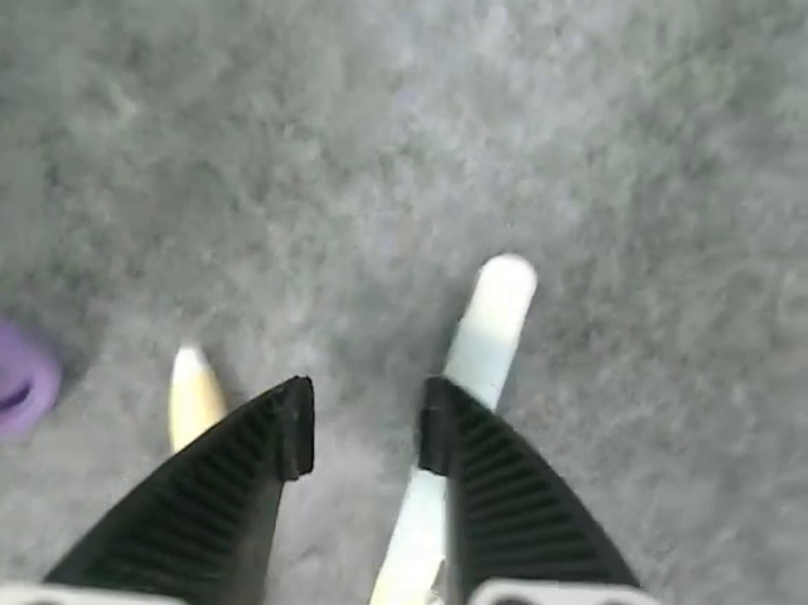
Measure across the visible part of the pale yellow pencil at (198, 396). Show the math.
Real span ≈ 1.1 cm
Opposite edges: (169, 399), (223, 395)
Apparent span = √((223 − 169)² + (399 − 395)²) = 54 px
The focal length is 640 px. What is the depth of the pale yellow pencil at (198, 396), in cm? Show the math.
Distance from the camera = focal length × real span / apparent span = 640 × 1.1 / 54 = 13.0 cm
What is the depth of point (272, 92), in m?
0.122
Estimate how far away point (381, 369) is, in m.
0.139
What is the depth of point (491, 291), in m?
0.133
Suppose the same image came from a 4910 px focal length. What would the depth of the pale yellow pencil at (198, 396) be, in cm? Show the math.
Distance from the camera = focal length × real span / apparent span = 4910 × 1.1 / 54 = 100.0 cm
